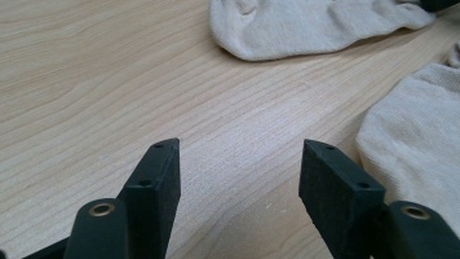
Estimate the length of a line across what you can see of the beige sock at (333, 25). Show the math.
Real span ≈ 15.7 cm
Edge pixels: (211, 25), (425, 25)
Apparent span = 425 − 211 = 214 px
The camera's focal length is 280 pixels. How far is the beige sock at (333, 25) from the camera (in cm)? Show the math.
Distance = focal length × real span ÷ apparent span = 280 × 15.7 ÷ 214 = 20.5 cm
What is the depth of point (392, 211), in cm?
6.6
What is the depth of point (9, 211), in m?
0.13
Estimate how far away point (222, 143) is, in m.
0.15
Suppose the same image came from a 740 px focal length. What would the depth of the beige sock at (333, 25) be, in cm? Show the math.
Distance = focal length × real span ÷ apparent span = 740 × 15.7 ÷ 214 = 54.3 cm
